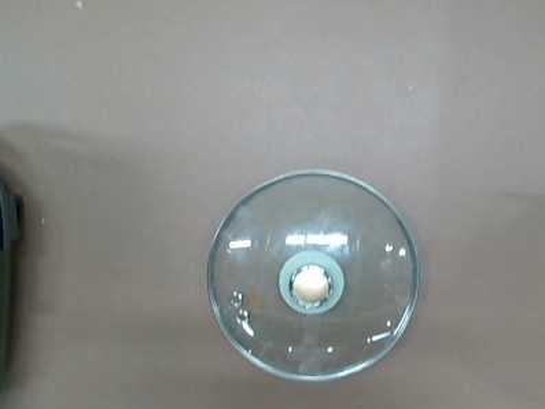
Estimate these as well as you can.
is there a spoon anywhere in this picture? no, there's no spoon in view.
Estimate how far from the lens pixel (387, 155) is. 59.4 cm.
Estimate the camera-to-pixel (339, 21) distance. 60.0 cm.
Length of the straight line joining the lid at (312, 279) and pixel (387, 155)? 16.5 cm.
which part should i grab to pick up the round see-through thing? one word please knob
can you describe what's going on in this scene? a round clear glass lid with a knob in the middle is lying on a plain brownish surface, with bright reflections on the glass. part of something dark pokes in at the left edge, and the rest of the surface is mostly empty.
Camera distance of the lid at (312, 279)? 55.0 cm.
